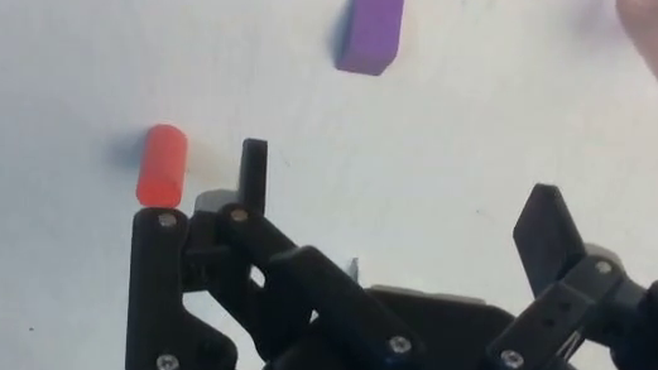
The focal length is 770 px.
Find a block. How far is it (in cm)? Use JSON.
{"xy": [370, 49], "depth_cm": 45.1}
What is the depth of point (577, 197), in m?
0.566
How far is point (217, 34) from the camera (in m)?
0.473
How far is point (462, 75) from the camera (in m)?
0.495
